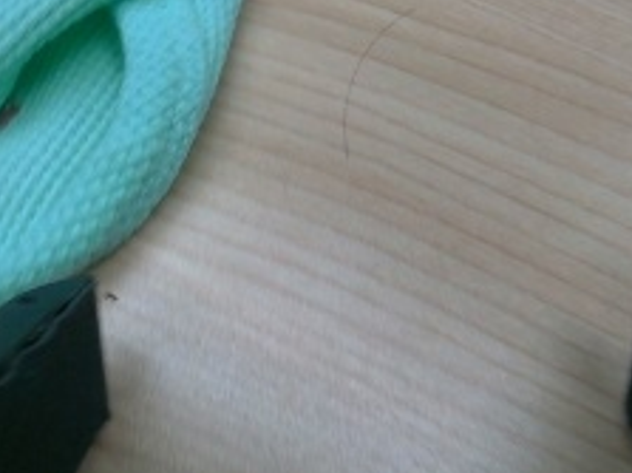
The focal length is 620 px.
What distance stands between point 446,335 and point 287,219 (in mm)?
35

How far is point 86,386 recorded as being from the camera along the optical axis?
0.260 feet

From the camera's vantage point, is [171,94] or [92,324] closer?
[92,324]

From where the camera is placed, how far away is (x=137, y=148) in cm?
10.7

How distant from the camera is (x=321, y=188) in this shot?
0.116 m

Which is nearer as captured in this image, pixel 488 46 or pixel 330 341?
pixel 330 341

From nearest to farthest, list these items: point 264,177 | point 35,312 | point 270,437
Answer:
point 35,312 → point 270,437 → point 264,177

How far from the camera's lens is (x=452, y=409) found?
97 millimetres

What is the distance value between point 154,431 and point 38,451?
0.029m

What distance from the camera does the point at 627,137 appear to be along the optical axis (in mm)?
122

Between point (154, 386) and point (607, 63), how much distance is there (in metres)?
0.111

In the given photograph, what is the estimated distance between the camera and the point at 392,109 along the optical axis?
12.4 cm

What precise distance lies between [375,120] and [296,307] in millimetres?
42

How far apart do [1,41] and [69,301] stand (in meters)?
0.054

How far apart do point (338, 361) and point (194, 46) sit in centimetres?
6.4

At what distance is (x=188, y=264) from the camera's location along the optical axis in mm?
108

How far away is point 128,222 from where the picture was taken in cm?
10.8

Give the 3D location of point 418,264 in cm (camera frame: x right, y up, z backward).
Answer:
(1.8, -0.5, -10.9)

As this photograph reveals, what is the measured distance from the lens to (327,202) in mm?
114

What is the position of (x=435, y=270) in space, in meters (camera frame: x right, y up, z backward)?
(0.021, -0.006, -0.108)

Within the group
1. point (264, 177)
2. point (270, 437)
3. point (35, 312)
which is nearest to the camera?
point (35, 312)

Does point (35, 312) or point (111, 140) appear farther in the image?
point (111, 140)

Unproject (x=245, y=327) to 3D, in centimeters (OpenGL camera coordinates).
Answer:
(-1.2, -1.5, -10.3)
